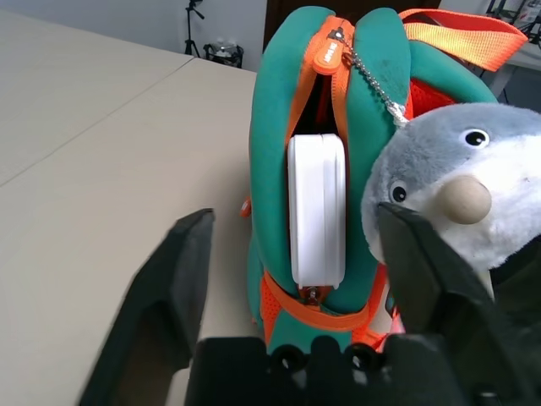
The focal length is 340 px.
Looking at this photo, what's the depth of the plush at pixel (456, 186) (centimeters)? 11.3 centimeters, roughly.
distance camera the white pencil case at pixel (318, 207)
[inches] Roughly 6.7 inches from the viewpoint.
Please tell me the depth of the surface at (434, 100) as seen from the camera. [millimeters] The depth is 174 millimeters.
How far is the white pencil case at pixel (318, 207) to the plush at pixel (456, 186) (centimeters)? Close to 7.0 centimeters.
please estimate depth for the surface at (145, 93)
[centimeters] Roughly 60.6 centimeters from the viewpoint.
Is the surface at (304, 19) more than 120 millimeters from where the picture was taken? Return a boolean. true
